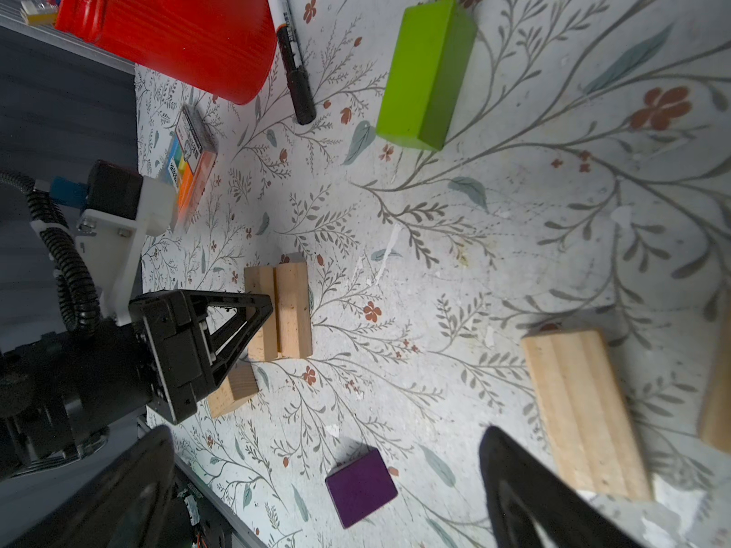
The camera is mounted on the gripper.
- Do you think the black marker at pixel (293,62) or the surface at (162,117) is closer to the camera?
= black marker at pixel (293,62)
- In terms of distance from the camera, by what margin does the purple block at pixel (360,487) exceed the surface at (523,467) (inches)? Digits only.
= 5.0
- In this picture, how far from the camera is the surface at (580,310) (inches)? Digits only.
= 5.9
